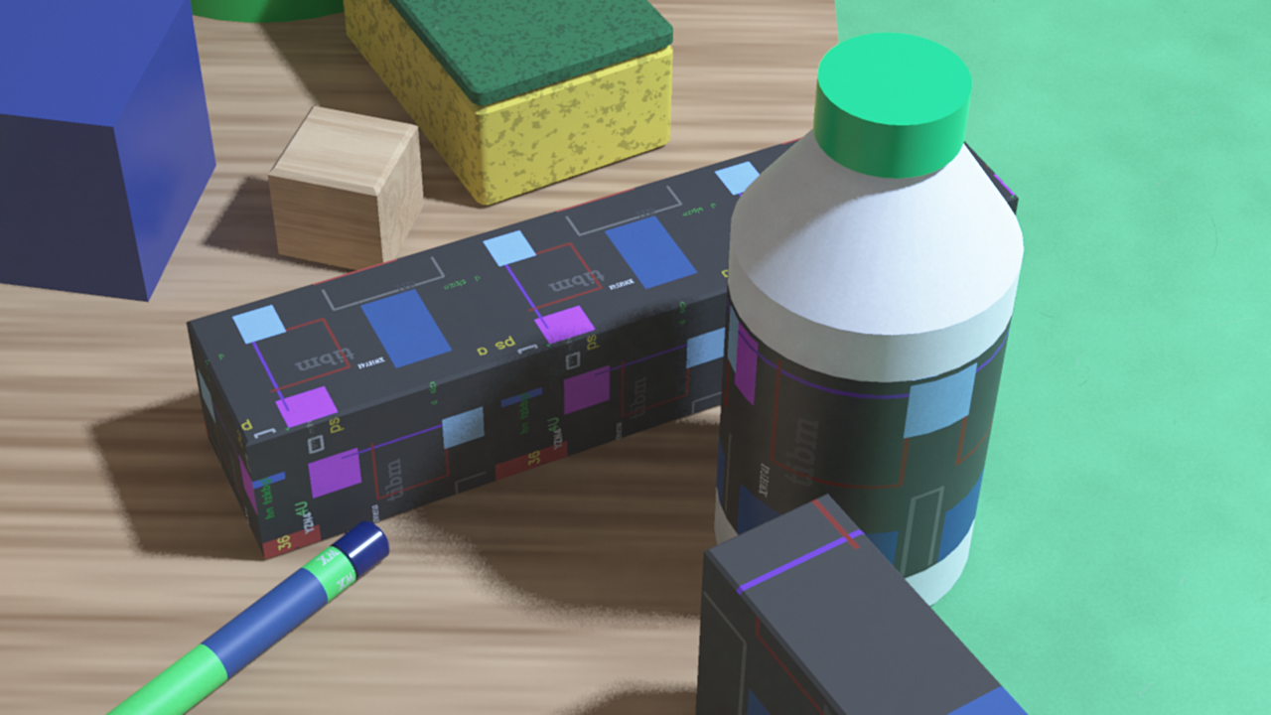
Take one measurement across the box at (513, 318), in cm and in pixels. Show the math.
Physical size: about 5.8 cm
Edge pixels: (488, 232), (556, 460)
Apparent size = sqrt((556 - 488)^2 + (460 - 232)^2) = 238 px
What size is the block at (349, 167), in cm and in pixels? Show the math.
Physical size: about 4.0 cm
Edge pixels: (331, 264), (359, 115)
Apparent size = sqrt((359 - 331)^2 + (264 - 115)^2) = 152 px
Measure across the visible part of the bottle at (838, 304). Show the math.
Physical size: about 5.9 cm
Edge pixels: (727, 284), (1008, 336)
Apparent size = sqrt((1008 - 727)^2 + (336 - 284)^2) = 286 px
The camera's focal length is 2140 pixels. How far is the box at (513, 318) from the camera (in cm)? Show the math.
Distance = focal length * physical size / apparent size = 2140 * 5.8 / 238 = 52.2 cm
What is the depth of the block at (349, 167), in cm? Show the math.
Distance = focal length * physical size / apparent size = 2140 * 4.0 / 152 = 56.3 cm
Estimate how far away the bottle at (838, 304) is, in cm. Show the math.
Distance = focal length * physical size / apparent size = 2140 * 5.9 / 286 = 44.1 cm
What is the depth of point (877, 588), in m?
0.409
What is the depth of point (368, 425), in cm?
48.3
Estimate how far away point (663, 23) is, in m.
0.582
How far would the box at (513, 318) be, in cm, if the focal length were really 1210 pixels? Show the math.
Distance = focal length * physical size / apparent size = 1210 * 5.8 / 238 = 29.5 cm
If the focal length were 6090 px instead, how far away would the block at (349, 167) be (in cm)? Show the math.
Distance = focal length * physical size / apparent size = 6090 * 4.0 / 152 = 160.3 cm
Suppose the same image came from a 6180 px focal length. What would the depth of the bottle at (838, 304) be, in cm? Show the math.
Distance = focal length * physical size / apparent size = 6180 * 5.9 / 286 = 127.5 cm
